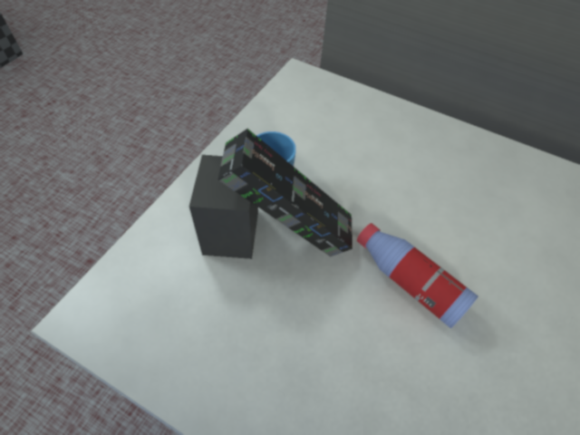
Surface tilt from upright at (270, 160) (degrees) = 43 degrees
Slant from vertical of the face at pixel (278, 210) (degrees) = 0 degrees
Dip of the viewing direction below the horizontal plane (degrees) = 55 degrees
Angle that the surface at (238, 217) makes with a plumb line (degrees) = 0 degrees
